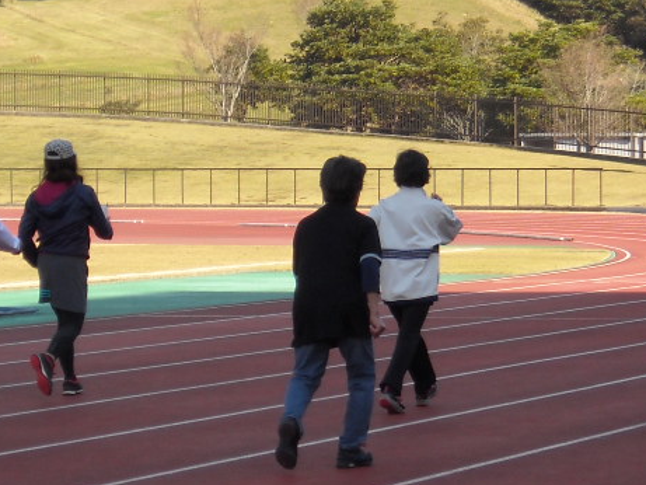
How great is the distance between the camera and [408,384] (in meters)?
13.8

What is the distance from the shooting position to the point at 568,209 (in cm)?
5014

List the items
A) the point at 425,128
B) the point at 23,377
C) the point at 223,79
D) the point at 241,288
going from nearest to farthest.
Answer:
1. the point at 23,377
2. the point at 241,288
3. the point at 425,128
4. the point at 223,79

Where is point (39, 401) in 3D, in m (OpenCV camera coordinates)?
(-2.09, 1.18, 12.76)

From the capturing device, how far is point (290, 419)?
9.41m

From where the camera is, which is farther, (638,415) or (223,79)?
(223,79)

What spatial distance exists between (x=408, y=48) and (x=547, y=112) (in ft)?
35.4

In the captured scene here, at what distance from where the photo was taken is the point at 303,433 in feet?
34.1

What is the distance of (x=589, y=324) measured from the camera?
713 inches

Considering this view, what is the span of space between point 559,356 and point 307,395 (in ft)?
20.1

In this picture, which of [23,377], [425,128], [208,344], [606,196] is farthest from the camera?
[425,128]

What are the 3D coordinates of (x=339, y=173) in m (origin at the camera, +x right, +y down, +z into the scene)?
(0.09, -0.38, 9.53)

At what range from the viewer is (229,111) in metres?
74.9

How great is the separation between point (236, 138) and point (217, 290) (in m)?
43.8

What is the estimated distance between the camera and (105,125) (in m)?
69.4

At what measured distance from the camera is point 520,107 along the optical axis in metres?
65.1

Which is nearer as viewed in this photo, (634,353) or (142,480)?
(142,480)

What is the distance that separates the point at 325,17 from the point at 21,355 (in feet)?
201

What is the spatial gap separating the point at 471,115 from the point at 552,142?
4.43 meters

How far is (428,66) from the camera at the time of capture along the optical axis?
73.6m

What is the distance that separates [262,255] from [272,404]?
18.2 meters

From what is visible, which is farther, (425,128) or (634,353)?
(425,128)

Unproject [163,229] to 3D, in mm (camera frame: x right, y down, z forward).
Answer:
(-3900, -322, 42232)
